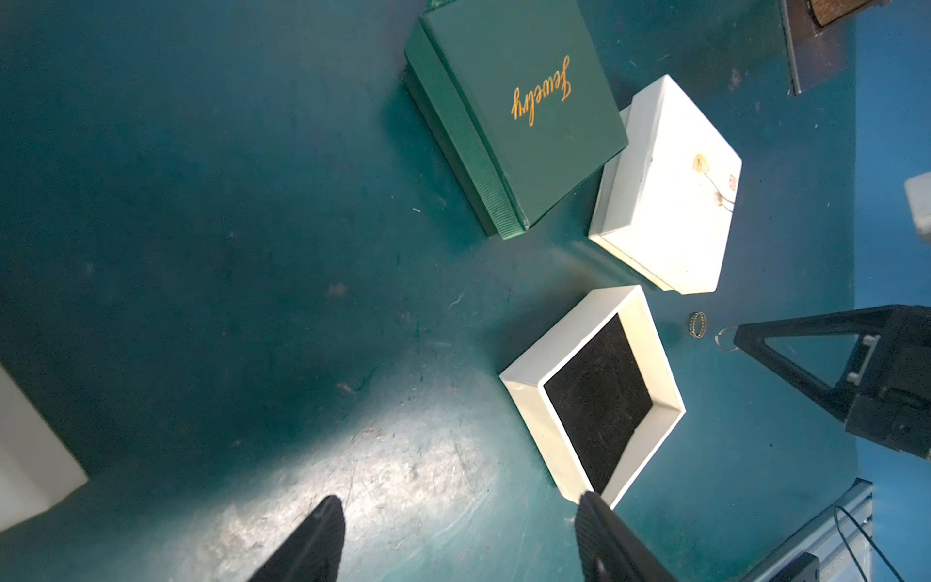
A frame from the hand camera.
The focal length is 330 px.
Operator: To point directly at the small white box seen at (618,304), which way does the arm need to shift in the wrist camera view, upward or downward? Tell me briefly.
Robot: Up, in its own frame.
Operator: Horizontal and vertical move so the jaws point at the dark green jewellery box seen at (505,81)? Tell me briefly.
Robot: Approximately 0.019 m to the right and 0.106 m up.
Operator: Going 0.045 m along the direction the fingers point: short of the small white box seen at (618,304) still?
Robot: Yep.
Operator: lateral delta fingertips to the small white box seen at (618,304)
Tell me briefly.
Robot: Looks like 0.085 m to the right.
